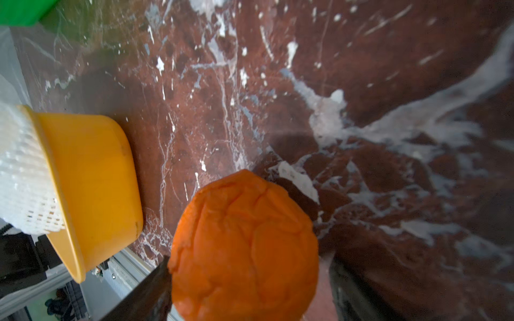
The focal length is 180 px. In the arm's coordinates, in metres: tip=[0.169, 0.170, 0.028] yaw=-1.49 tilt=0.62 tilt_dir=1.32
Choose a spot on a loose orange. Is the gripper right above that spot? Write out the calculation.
Loose orange: at (244, 244)
Spot straight below the gripper: (252, 264)
Offset right in the picture ≈ 0.007 m (measured parallel to the ground, though from here the point appears left of the landing spot)
Offset up in the picture ≈ 0.026 m
Picture right, in the arm's axes = (cos(yaw), sin(yaw)) = (cos(-1.49), sin(-1.49)) = (0.081, -0.997)
Picture up, in the arm's axes = (-sin(yaw), cos(yaw)) = (0.997, 0.081)
Move = offset right * picture right + offset up * picture up = 0.007 * (0.081, -0.997) + 0.026 * (0.997, 0.081) = (0.026, -0.005) m
Target = tip + move = (0.169, 0.170) + (0.026, -0.005) = (0.195, 0.165) m
Length of the move = sqrt(0.026^2 + (-0.005)^2) = 0.026 m
Lined up (within 0.02 m)? 0.026 >= 0.02, so no
